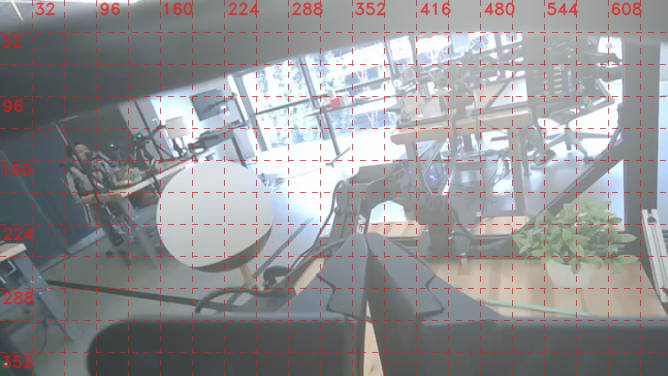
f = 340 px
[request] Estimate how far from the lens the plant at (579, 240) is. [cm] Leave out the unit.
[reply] 54.1
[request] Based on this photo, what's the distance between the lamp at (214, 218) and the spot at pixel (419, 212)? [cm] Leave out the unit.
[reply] 41.0
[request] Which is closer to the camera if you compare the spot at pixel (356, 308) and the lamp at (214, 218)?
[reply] spot at pixel (356, 308)
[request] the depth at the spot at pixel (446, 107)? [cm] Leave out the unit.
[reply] 217.8
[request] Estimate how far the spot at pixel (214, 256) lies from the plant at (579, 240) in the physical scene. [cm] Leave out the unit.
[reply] 59.2
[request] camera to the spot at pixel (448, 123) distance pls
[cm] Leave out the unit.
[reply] 192.2
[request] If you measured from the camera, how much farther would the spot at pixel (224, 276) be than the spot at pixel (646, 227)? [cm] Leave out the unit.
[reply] 223.2
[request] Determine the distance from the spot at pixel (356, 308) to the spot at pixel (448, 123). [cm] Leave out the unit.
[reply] 200.7
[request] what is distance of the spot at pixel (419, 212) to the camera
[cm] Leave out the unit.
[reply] 71.9
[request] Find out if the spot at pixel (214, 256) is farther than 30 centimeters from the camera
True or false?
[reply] true
